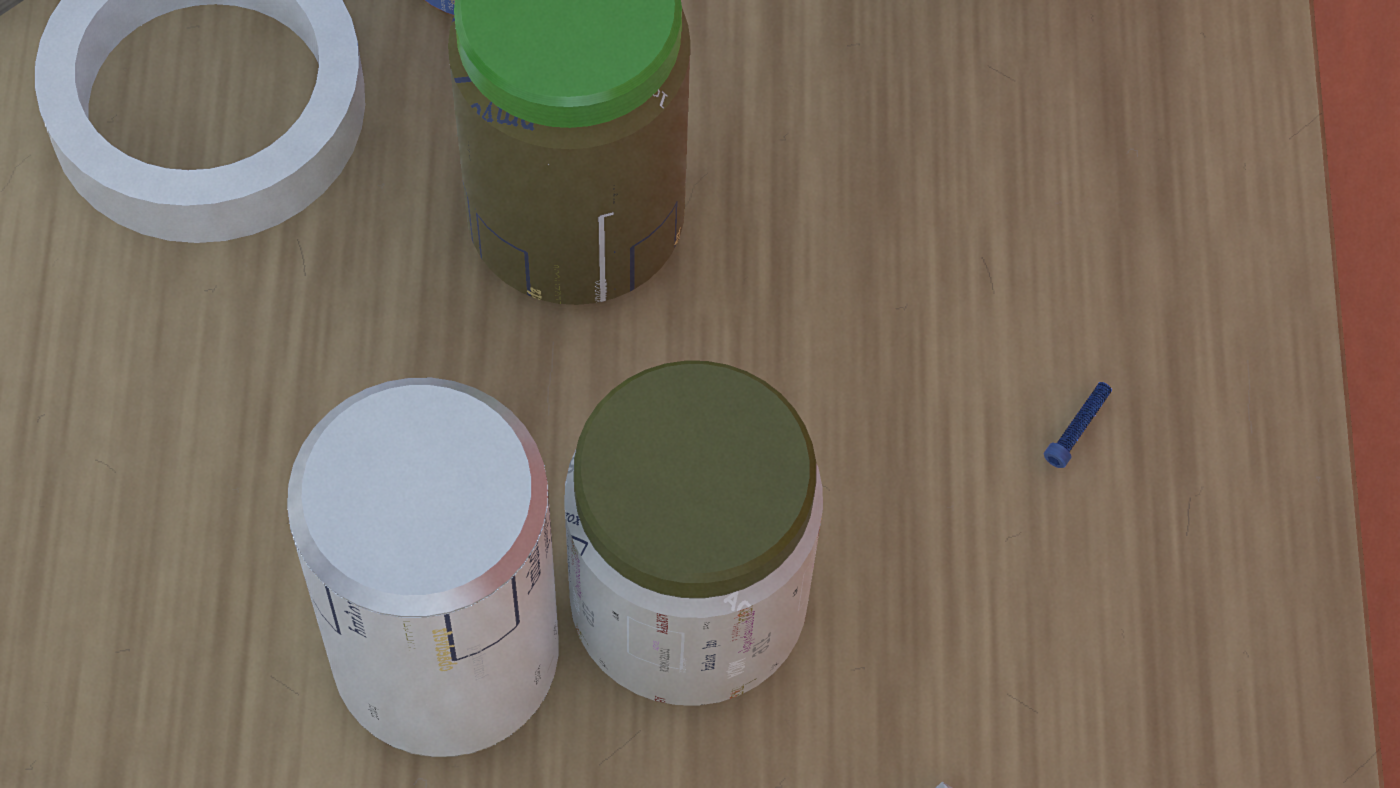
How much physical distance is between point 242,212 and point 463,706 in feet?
0.62

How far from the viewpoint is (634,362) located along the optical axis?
2.803 ft

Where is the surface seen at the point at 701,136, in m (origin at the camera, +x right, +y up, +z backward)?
(0.000, 0.082, -0.889)

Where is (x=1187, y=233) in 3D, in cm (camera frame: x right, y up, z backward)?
(15.4, 5.1, -87.8)

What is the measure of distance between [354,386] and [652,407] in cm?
14.3

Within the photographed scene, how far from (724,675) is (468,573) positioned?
0.12 metres

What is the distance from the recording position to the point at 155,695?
2.642ft

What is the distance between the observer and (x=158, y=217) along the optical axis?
0.86 m

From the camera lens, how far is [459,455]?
70.7cm

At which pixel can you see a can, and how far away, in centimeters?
(429, 563), 69.4 centimeters

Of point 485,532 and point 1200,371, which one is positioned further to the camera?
point 1200,371

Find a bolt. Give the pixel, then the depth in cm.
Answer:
[1077,427], 84.1 cm

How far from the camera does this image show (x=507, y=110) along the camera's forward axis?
76.6 cm

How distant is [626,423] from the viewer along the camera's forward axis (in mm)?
738

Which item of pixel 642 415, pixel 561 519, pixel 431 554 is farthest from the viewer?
pixel 561 519

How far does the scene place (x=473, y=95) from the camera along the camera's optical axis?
0.77 meters

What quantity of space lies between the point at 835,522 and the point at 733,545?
0.11 meters

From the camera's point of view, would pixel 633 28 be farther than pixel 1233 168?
No

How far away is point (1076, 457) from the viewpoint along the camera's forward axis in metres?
0.84
